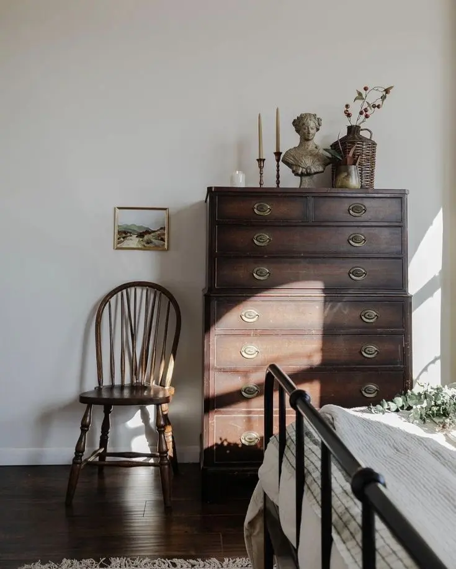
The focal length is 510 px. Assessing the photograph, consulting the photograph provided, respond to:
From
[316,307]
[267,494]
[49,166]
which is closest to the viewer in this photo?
[267,494]

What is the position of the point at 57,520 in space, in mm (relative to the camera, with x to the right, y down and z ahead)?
(-772, 1071, 2322)

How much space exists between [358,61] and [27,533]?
3157 mm

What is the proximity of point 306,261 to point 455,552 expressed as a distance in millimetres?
1951

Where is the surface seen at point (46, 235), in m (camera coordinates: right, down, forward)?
(-1.10, -0.29, 3.10)

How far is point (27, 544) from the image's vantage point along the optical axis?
212 cm

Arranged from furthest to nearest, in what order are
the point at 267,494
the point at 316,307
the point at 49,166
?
the point at 49,166
the point at 316,307
the point at 267,494

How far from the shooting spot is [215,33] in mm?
3168

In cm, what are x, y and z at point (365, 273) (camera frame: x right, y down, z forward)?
(71, -6, 267)

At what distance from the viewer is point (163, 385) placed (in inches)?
116

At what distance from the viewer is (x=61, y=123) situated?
123 inches

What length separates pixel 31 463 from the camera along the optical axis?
10.0ft

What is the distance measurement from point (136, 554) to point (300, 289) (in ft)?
4.63

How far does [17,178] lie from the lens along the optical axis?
3100 mm

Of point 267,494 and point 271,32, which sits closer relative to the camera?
point 267,494

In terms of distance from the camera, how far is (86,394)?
2.57 metres

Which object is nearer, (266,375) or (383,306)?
(266,375)

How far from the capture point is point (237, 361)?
8.49ft

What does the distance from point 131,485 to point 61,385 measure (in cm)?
76

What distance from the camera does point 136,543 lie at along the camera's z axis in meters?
2.12

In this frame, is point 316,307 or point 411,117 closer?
point 316,307

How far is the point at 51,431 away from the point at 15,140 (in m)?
1.77

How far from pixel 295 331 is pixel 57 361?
1.47 meters
